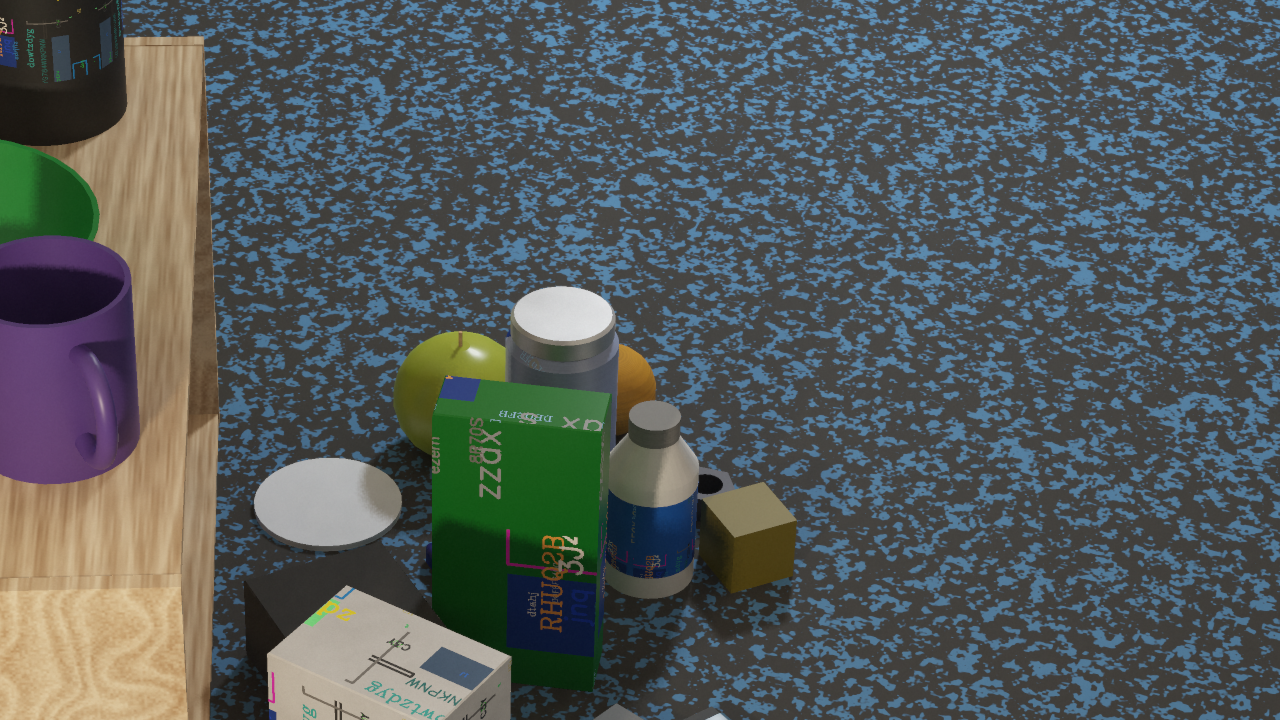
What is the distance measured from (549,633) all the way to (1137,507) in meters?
0.406

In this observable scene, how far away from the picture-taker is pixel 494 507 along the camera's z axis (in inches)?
73.57

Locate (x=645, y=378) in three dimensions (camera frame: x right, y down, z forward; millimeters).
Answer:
(3, 11, 2116)

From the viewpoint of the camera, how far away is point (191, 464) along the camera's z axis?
2083 millimetres

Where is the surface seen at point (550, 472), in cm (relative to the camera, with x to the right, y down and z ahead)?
(-4.9, 6.1, 185.0)

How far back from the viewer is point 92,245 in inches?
64.34

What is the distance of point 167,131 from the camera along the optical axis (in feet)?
6.228

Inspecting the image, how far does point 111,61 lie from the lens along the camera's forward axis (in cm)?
187.9

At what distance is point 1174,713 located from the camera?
1.936 metres

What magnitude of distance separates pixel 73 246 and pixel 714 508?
509 millimetres

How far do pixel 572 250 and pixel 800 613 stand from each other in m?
0.412

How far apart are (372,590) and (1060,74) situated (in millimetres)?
849

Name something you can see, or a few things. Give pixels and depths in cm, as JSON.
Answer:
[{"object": "box", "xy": [522, 524], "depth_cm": 187.2}, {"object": "bottle", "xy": [651, 505], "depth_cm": 196.7}]

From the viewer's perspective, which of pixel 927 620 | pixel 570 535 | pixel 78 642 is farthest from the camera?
pixel 927 620

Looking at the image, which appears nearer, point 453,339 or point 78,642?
point 78,642

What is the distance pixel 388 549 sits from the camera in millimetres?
2036

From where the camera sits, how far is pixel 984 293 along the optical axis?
2.290 m

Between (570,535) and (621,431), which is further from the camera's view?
(621,431)
